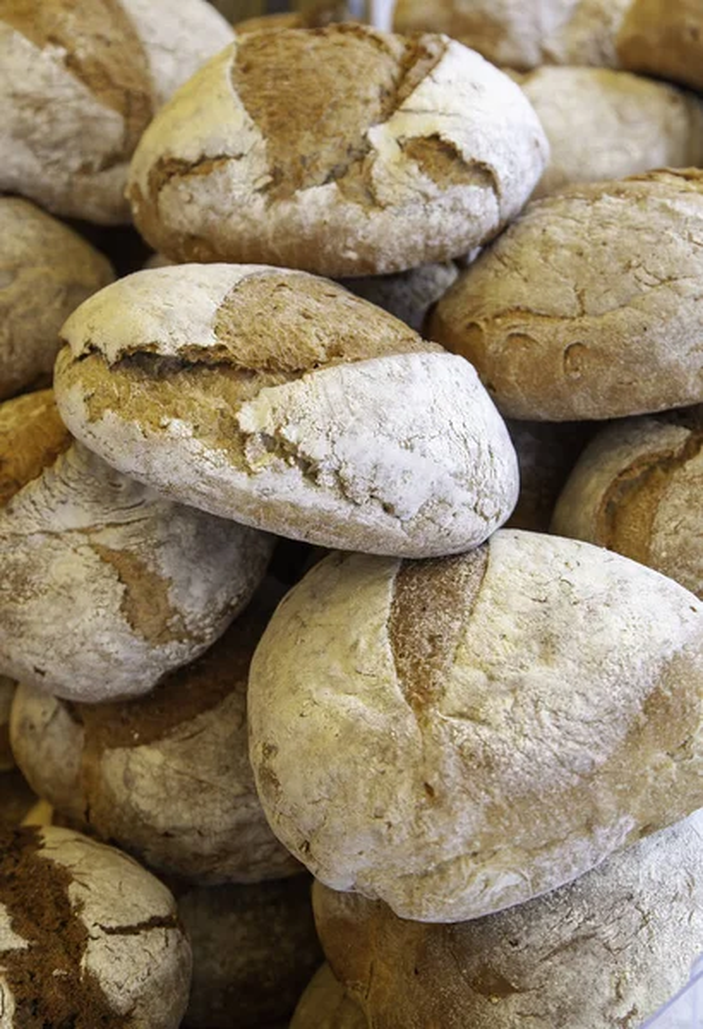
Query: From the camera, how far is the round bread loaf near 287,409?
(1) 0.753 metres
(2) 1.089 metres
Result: (1)
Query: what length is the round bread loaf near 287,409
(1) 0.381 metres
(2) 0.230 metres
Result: (2)
